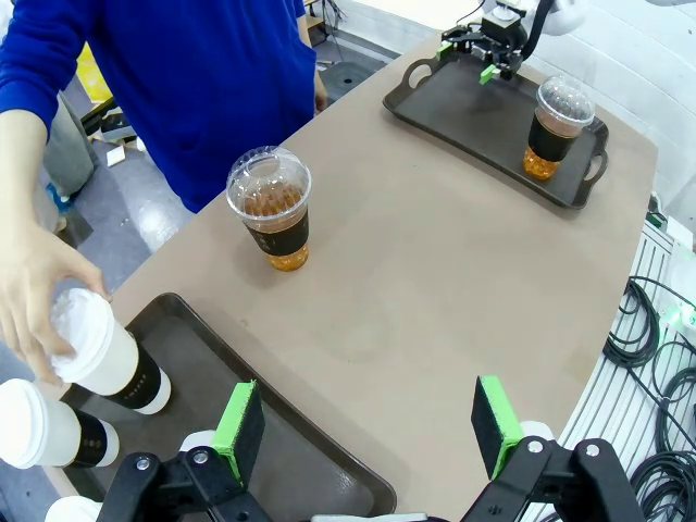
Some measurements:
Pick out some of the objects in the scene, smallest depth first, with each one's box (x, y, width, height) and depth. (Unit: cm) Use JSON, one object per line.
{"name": "clear plastic cup", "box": [226, 147, 86, 124], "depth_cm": 39.0}
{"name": "dark brown tray", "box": [63, 294, 333, 228], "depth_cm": 40.0}
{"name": "clear plastic cup", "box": [523, 76, 72, 105], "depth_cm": 47.4}
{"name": "dark brown tray", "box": [383, 55, 225, 154], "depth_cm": 65.6}

